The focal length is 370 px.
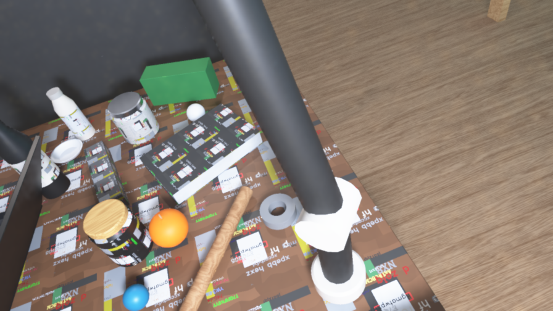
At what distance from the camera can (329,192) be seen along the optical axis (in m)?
0.384

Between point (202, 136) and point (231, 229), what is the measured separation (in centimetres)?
24.3

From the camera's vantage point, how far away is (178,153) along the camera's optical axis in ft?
2.530

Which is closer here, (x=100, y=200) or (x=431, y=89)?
(x=100, y=200)

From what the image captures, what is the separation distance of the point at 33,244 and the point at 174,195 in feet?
0.976

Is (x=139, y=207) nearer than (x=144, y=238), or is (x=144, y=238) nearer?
(x=144, y=238)

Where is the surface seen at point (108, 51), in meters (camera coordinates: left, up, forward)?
(0.494, 0.307, 1.100)

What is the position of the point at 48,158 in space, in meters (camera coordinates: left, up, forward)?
(0.471, -0.007, 0.771)

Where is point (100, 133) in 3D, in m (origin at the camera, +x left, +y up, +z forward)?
(0.436, 0.054, 0.927)

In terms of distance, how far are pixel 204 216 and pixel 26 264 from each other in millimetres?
346

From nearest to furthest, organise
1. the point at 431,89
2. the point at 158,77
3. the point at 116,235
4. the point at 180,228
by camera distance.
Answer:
the point at 116,235, the point at 180,228, the point at 158,77, the point at 431,89

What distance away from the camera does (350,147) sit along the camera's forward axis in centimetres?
161.5

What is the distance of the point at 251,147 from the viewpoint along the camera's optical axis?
0.779 meters

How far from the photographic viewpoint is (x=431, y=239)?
1.264 m

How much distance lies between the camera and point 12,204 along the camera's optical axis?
56.4cm

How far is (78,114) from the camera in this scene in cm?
88.2

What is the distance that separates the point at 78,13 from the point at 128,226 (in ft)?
2.333

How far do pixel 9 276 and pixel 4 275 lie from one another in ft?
0.135

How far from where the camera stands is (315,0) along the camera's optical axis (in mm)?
2591

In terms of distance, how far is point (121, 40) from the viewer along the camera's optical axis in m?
1.090

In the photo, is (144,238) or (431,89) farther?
(431,89)

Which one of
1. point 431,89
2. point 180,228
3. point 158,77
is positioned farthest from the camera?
point 431,89

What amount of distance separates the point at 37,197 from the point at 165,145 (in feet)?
0.867
